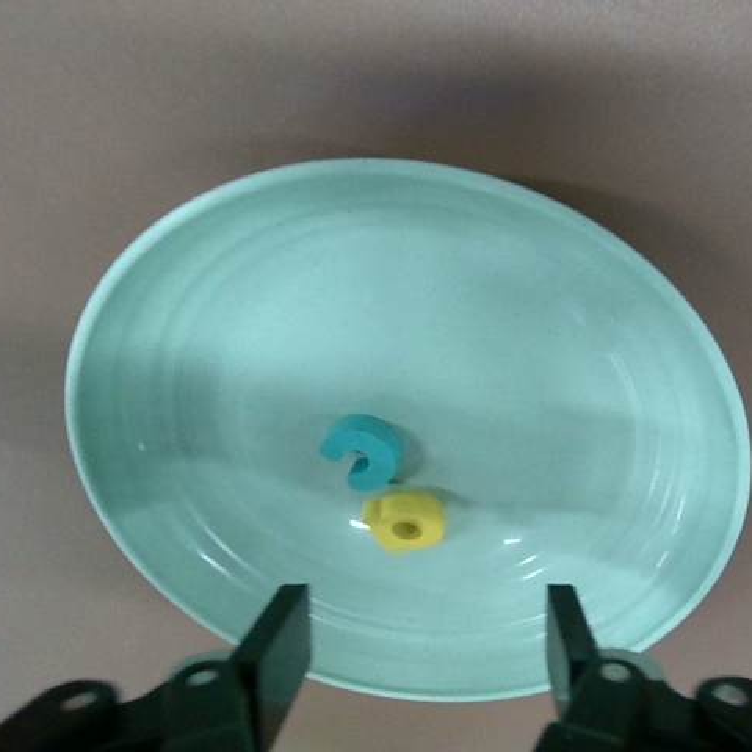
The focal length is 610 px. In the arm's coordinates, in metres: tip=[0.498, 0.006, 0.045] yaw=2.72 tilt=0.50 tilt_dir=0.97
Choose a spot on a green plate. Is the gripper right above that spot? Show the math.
Green plate: at (586, 361)
Going straight down, the gripper lands at: (444, 507)
Error right in the image ≈ 0.042 m
Error up in the image ≈ 0.054 m
Image right, in the arm's axes = (cos(yaw), sin(yaw)) = (cos(2.72), sin(2.72)) = (-0.912, 0.409)
Image up, in the arm's axes = (-sin(yaw), cos(yaw)) = (-0.409, -0.912)
Move = error right × image right + error up × image up = 0.042 × (-0.912, 0.409) + 0.054 × (-0.409, -0.912) = (-0.060, -0.032) m
Goal = tip + move = (0.498, 0.006) + (-0.060, -0.032) = (0.438, -0.026) m
Length of the move = √((-0.060)² + (-0.032)²) = 0.068 m
Lined up (within 0.02 m)? 0.068 ≥ 0.02, so no
